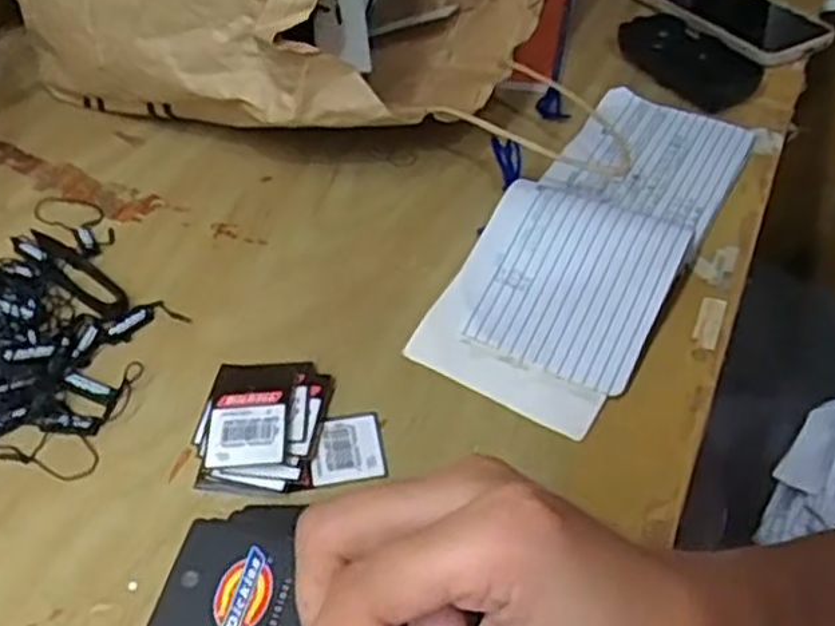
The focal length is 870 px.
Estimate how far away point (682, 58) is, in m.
0.628
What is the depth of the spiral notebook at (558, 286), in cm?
49.9
